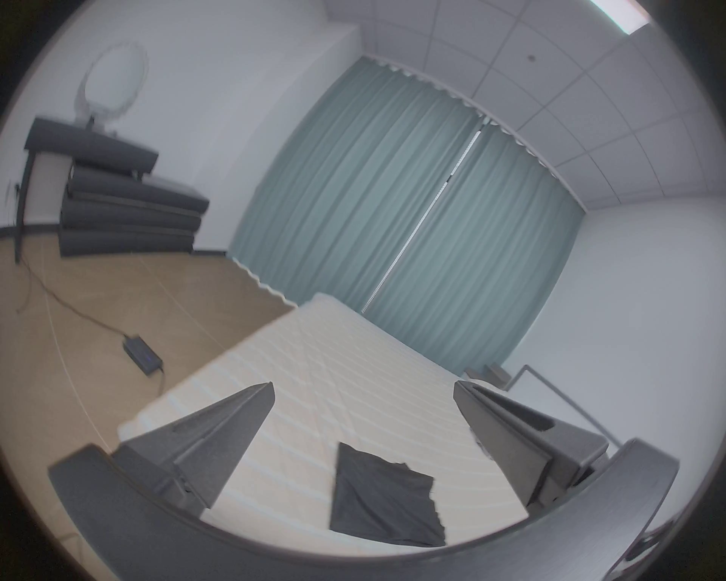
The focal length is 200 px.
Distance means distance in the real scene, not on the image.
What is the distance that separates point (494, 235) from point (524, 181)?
747mm

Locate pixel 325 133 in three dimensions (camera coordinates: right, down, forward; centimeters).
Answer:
(-36.5, -159.8, 164.4)

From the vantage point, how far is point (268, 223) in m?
1.863

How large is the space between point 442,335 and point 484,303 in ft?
1.753

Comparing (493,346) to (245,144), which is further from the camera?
(493,346)

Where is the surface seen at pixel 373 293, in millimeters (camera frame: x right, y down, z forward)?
(118, 20, 1862)

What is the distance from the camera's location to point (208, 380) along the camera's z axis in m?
0.369

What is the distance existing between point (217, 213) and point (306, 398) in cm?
190.0

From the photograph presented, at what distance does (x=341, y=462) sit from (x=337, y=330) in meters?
0.746

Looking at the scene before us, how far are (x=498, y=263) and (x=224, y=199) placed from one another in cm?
270.6

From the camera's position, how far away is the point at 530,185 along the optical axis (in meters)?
1.510

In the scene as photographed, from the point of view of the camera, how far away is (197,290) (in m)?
1.187

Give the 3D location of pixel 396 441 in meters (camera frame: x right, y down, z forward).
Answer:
(0.115, 0.497, 0.549)

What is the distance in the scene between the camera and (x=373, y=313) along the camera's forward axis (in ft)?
6.201

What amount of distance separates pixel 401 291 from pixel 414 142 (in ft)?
4.855

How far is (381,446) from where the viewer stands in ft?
1.640

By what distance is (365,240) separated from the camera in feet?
5.898

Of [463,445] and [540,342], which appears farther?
[540,342]

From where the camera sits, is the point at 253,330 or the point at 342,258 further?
the point at 342,258

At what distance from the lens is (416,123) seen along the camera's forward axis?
5.070ft

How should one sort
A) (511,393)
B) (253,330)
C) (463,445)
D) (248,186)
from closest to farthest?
(463,445) → (253,330) → (511,393) → (248,186)

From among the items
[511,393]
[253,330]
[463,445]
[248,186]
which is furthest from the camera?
[248,186]

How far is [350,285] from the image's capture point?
1872mm
